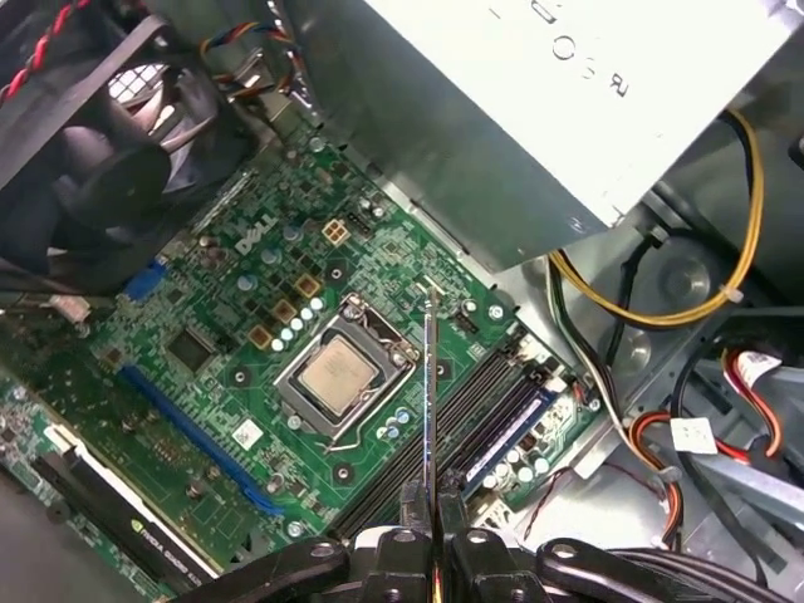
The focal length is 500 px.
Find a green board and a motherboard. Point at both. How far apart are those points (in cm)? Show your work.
Green board: pixel (233, 270), depth: about 26.7 cm
Motherboard: pixel (233, 402), depth: about 26.5 cm
Difference across the image: about 7.1 cm
Depth difference = 26.7 - 26.5 = 0.2 cm
Total distance = sqrt(difference across the image^2 + depth difference^2) = sqrt(7.1^2 + 0.2^2) = 7.1 cm
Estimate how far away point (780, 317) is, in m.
0.239
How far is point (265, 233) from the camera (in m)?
0.268
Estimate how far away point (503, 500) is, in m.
0.252
